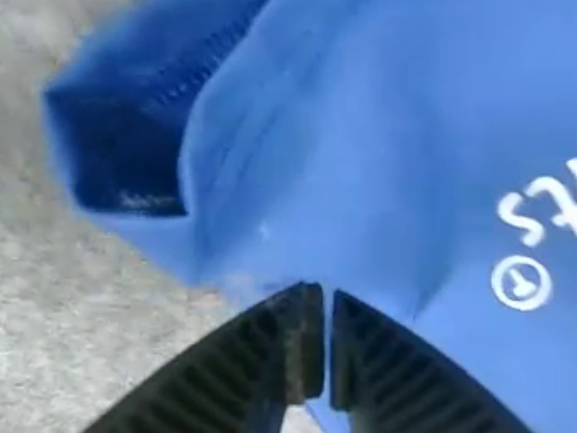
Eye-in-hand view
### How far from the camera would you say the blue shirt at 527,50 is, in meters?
about 0.146 metres

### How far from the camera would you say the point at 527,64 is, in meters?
about 0.148 metres

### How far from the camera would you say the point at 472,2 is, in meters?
about 0.143 metres

